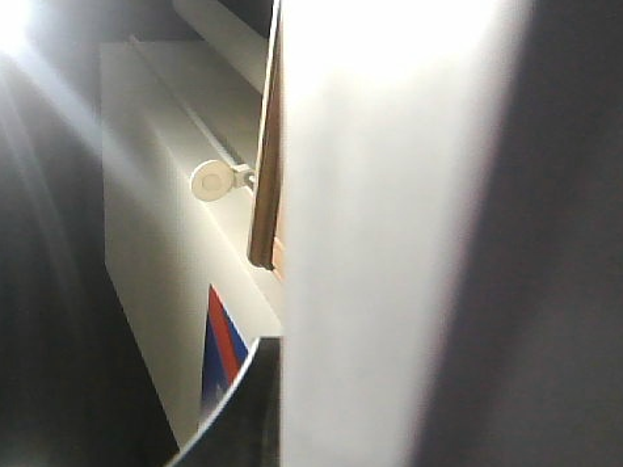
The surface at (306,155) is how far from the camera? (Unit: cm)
6.1 cm or so.

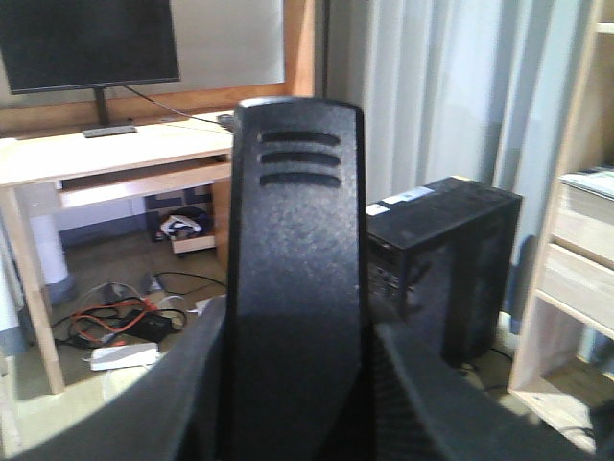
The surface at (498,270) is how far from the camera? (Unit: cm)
150.8 cm or so.

